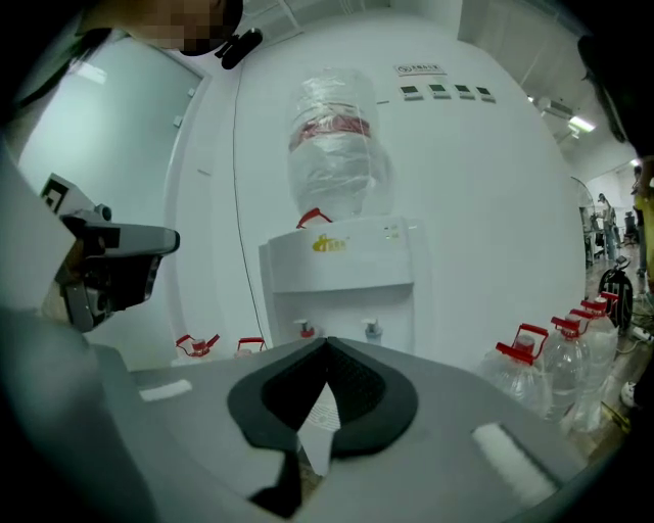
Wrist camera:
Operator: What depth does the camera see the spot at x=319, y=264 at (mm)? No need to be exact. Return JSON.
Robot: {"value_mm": 251}
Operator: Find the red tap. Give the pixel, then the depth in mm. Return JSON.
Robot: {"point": [305, 329], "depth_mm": 242}
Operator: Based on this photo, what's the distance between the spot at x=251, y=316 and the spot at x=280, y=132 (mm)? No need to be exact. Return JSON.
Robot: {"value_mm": 926}
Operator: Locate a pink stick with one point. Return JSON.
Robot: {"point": null}
